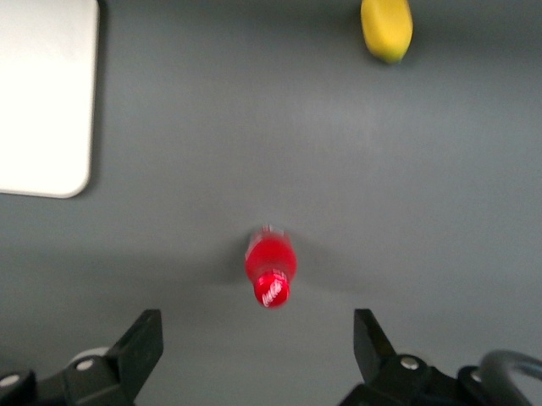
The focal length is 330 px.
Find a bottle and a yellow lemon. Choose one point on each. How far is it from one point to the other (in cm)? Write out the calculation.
Bottle: pixel (269, 257), depth ≈ 29.7 cm
Yellow lemon: pixel (386, 19), depth ≈ 36.9 cm
Difference across the image ≈ 29.2 cm
Depth difference = 36.9 − 29.7 = 7.2 cm
Straight-line distance = √(difference across the image² + depth difference²) = √(29.2² + 7.2²) = 30.1 cm
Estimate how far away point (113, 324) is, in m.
0.428
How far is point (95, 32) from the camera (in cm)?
39.6
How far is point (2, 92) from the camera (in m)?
0.400
